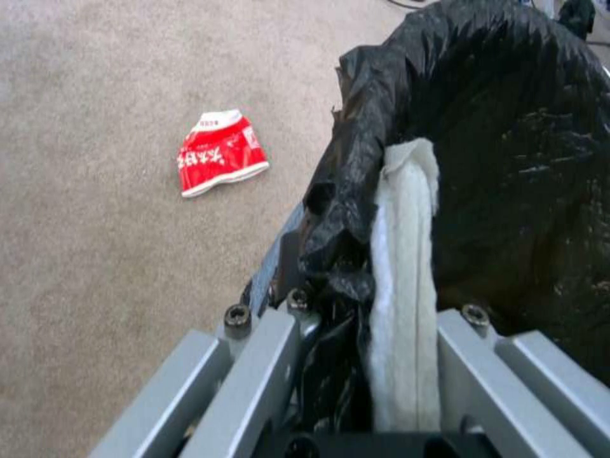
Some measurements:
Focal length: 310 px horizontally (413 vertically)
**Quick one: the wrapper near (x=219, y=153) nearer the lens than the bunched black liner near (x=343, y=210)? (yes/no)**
no

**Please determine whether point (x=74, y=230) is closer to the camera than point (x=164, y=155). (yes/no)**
yes

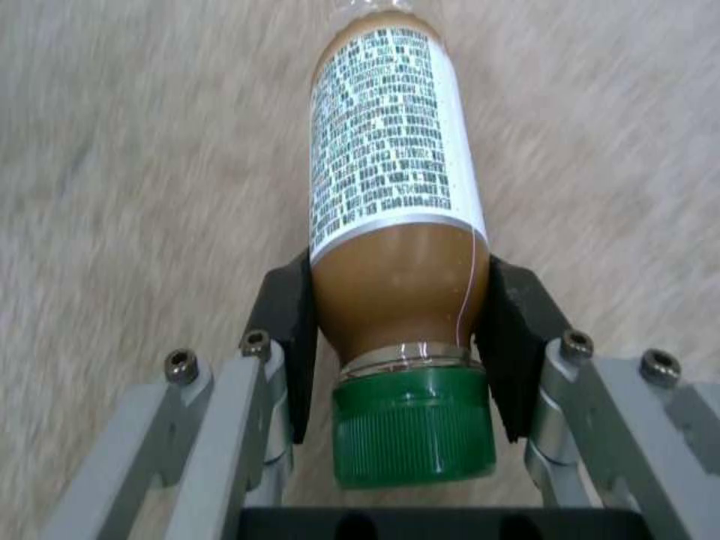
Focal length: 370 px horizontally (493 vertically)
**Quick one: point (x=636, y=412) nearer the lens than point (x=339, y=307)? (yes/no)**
yes

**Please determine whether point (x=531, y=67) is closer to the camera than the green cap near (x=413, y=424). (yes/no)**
no

